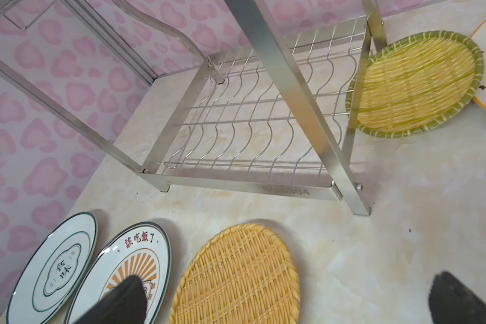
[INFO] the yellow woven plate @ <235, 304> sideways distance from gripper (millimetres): left: 61
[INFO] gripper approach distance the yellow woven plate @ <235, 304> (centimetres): 16
